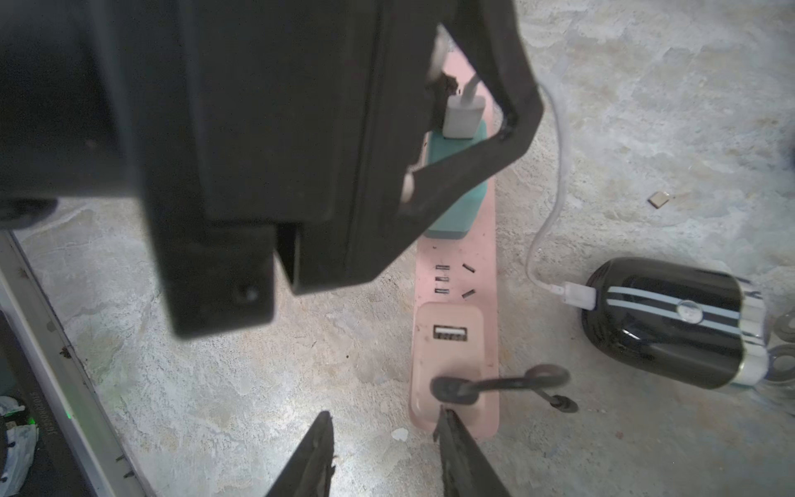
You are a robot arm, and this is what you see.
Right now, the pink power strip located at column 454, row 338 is 3.5 centimetres from the gripper tips.
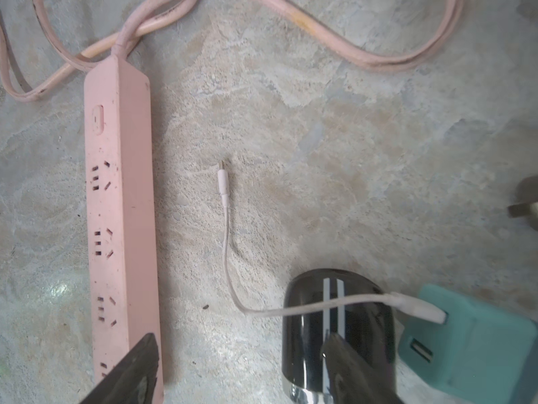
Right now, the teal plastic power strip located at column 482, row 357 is 10.7 centimetres from the gripper tips.
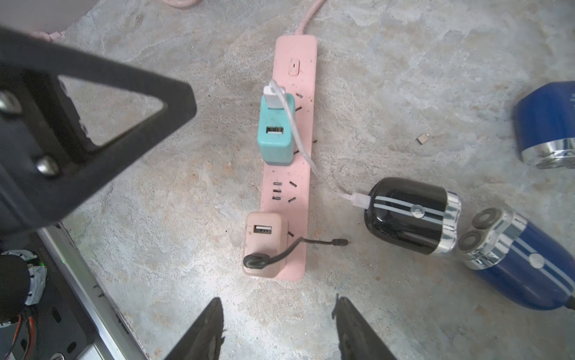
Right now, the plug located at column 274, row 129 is 11.7 centimetres from the gripper tips.
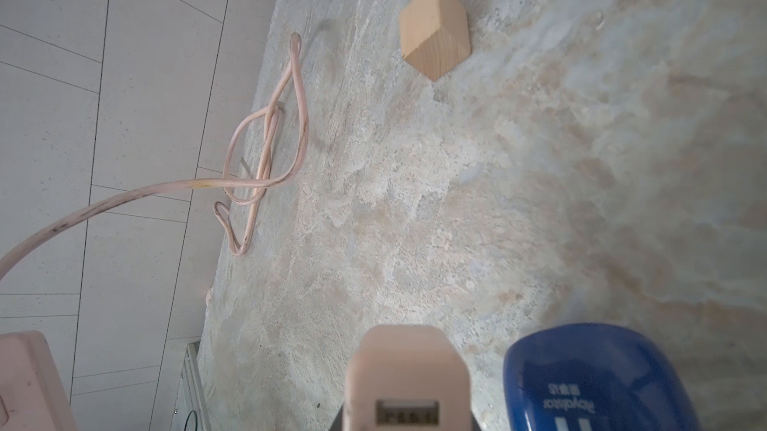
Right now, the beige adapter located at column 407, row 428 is 3.4 centimetres from the gripper tips.
